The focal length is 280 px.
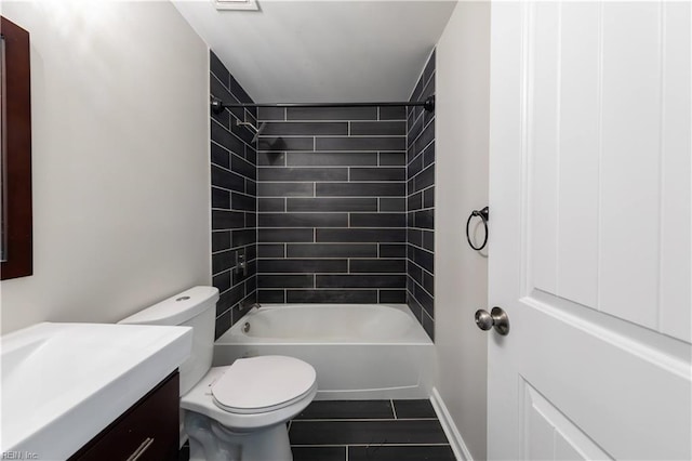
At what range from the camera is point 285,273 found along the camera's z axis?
2574mm

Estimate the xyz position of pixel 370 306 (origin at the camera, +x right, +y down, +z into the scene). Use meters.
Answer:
(0.22, 0.69, 2.49)

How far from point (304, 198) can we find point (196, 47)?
4.29ft

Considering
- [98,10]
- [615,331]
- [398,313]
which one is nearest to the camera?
[615,331]

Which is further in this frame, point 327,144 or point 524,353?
point 327,144

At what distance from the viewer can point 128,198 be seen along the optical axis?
1130 millimetres

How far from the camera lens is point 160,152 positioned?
133cm

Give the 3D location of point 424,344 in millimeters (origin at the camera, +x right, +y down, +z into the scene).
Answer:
(513, 747, 1808)

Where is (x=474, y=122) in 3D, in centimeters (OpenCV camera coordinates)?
(57, -48, 123)

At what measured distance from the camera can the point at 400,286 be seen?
2.58m

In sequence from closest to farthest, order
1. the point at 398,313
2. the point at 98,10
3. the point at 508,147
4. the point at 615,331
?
the point at 615,331, the point at 508,147, the point at 98,10, the point at 398,313

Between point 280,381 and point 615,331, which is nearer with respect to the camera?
point 615,331

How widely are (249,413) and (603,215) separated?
1.29 m

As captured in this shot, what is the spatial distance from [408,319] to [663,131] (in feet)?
6.76

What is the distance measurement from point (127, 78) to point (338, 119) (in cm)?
166

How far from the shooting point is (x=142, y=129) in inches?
47.7

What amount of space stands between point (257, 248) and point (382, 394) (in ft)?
5.22

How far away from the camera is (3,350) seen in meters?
0.64

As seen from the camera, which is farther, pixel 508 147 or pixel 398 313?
pixel 398 313

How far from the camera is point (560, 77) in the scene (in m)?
0.50

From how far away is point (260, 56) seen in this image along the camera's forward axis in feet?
5.96

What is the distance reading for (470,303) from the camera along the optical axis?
49.5 inches

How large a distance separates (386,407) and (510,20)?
1965mm
